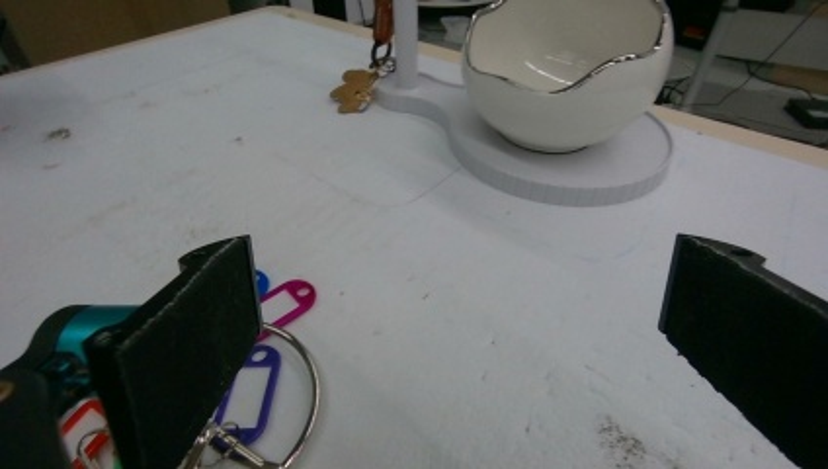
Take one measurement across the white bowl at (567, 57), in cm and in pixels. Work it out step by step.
Physical size ≈ 12.3 cm
Edges: (463, 76), (664, 76)
Size in pixels = 664 - 463 = 201 px
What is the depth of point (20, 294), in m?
0.227
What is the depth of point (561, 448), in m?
0.167
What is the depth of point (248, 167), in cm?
31.7
